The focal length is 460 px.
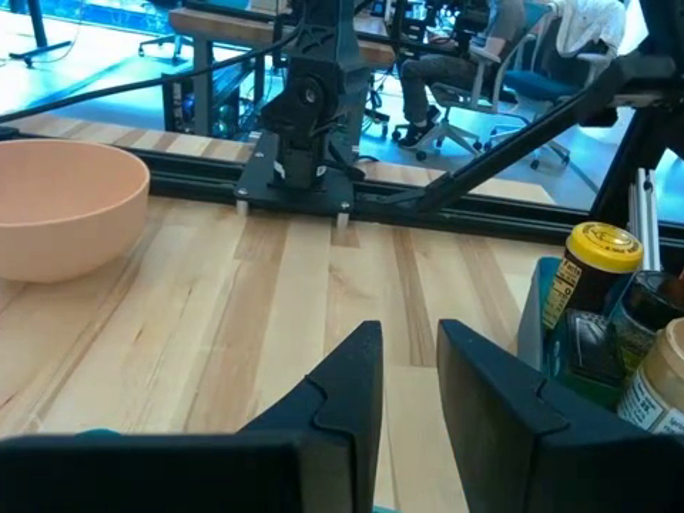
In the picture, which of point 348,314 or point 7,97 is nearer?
point 348,314

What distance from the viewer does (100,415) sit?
27.8 cm

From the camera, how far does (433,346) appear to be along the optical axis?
360 mm

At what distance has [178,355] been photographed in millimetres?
323

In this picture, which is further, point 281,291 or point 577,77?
point 577,77

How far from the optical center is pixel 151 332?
0.338 m

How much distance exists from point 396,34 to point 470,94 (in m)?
0.949

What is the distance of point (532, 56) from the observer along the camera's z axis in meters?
3.149

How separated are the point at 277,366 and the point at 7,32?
16.807 feet

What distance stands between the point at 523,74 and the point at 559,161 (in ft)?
2.240

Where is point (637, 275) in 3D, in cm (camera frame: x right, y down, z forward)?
(18.9, 1.2, 28.0)

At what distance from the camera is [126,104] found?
9.646 ft

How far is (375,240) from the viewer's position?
487 millimetres

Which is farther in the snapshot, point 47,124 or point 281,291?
point 47,124

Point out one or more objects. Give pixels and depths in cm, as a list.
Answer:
- yellow-capped bottle [592, 271]: 30.4 cm

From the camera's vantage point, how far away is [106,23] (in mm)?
4483

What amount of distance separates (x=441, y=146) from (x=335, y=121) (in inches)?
114.19

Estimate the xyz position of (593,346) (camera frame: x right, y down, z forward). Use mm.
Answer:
(144, 52, 253)
